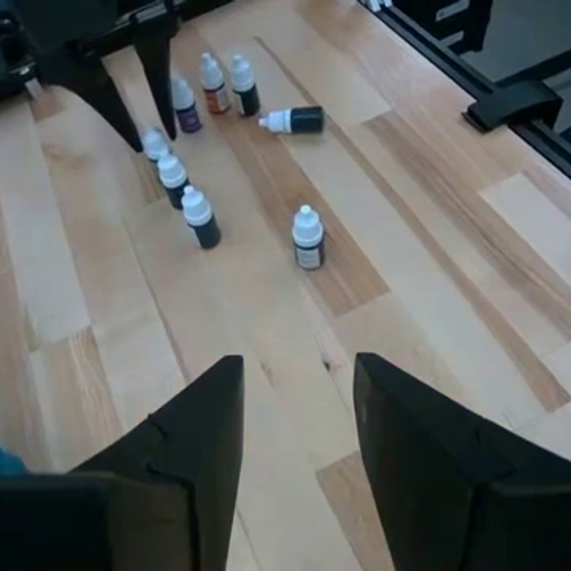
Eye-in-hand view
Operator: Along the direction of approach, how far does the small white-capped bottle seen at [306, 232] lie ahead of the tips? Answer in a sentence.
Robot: Along the tool axis, the small white-capped bottle seen at [306, 232] sits beyond the tool tip by 0.196 metres.
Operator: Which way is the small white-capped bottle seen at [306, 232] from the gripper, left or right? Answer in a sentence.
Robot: With the gripper as reference, the small white-capped bottle seen at [306, 232] sits to the right.
